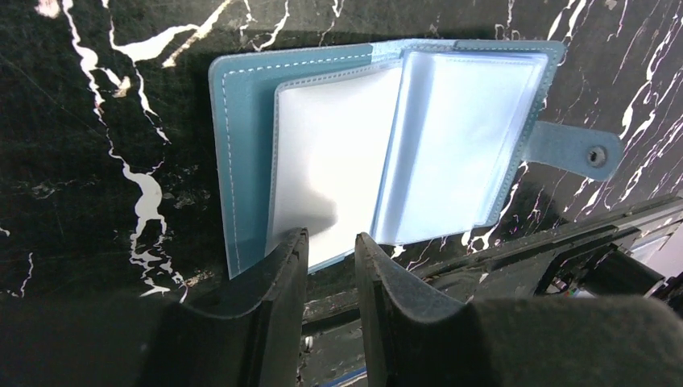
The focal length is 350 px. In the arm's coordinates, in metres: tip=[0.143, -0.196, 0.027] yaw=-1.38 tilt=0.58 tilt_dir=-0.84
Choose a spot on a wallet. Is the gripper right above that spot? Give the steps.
Wallet: at (378, 135)
Spot straight below the gripper: (320, 227)
Error right in the picture ≈ 0.028 m
Error up in the picture ≈ 0.038 m
Picture right, in the arm's axes = (cos(yaw), sin(yaw)) = (cos(-1.38), sin(-1.38)) = (0.190, -0.982)
Picture up, in the arm's axes = (-sin(yaw), cos(yaw)) = (0.982, 0.190)
Move = error right × picture right + error up × picture up = 0.028 × (0.190, -0.982) + 0.038 × (0.982, 0.190) = (0.043, -0.020) m
Target = tip + move = (0.143, -0.196) + (0.043, -0.020) = (0.186, -0.216) m
Length of the move = √(0.043² + (-0.020)²) = 0.047 m
Lined up (within 0.02 m)? 0.047 ≥ 0.02, so no
